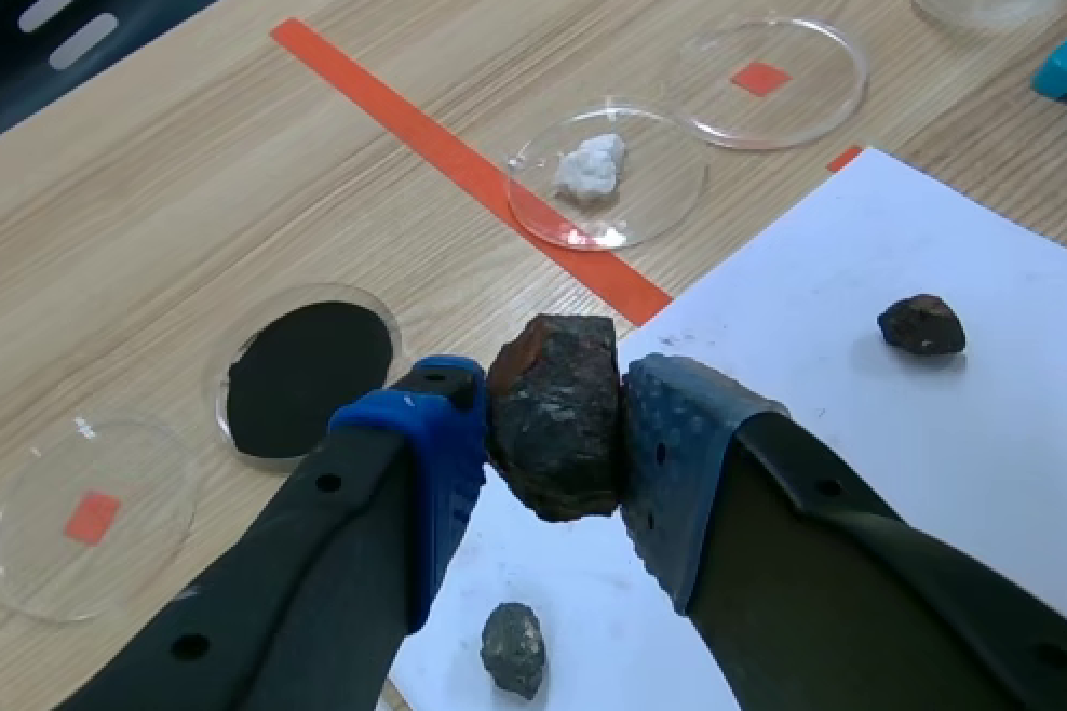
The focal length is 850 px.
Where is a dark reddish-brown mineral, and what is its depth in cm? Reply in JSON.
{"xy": [551, 381], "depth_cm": 14.7}
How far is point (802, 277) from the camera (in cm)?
34.2
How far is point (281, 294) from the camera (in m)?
0.39
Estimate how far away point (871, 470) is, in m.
0.29
